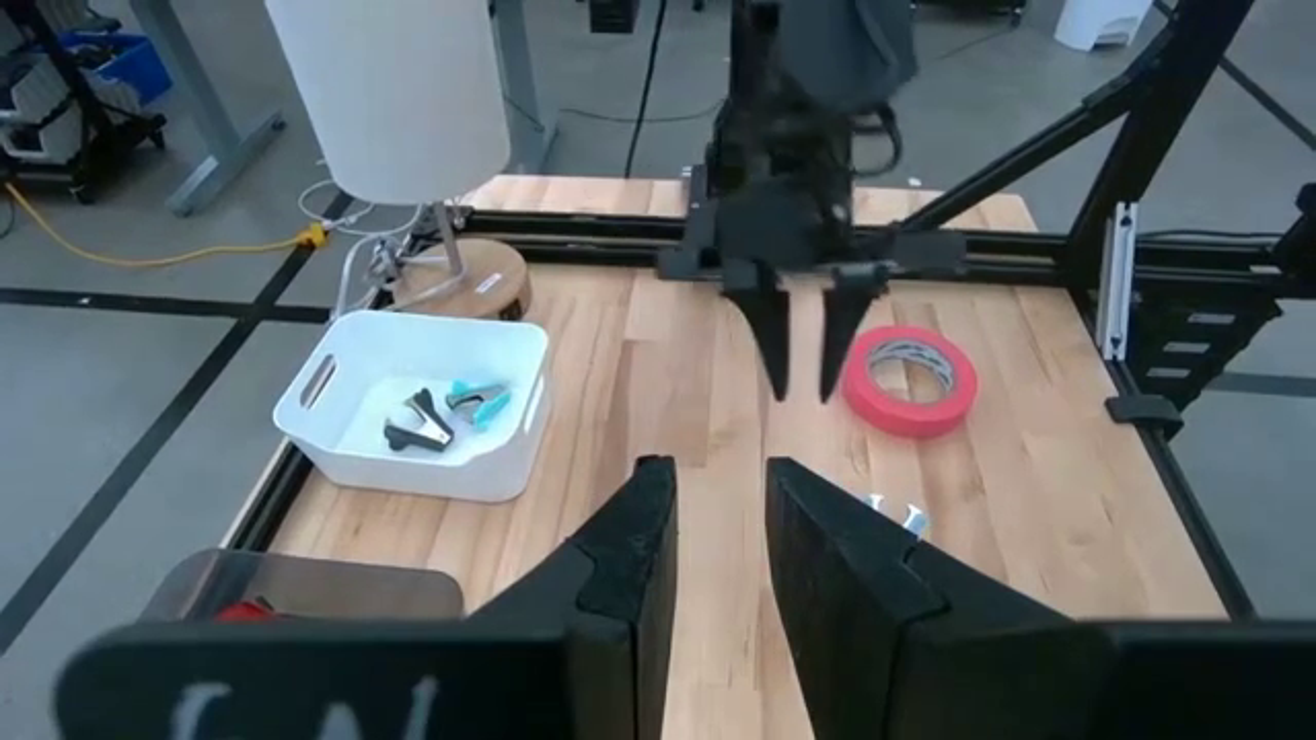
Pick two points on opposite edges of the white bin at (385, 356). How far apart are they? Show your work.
True size ≈ 15.6 cm
Opposite edges: (405, 492), (419, 314)
Size in pixels = sqrt((419 - 405)^2 + (492 - 314)^2) = 179 px
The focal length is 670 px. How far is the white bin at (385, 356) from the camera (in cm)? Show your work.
Depth = focal length * true size / size in pixels = 670 * 15.6 / 179 = 58.4 cm
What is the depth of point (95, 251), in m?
2.248
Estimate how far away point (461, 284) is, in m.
0.687
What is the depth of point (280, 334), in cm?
194.0
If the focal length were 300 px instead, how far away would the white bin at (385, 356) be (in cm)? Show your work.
Depth = focal length * true size / size in pixels = 300 * 15.6 / 179 = 26.1 cm
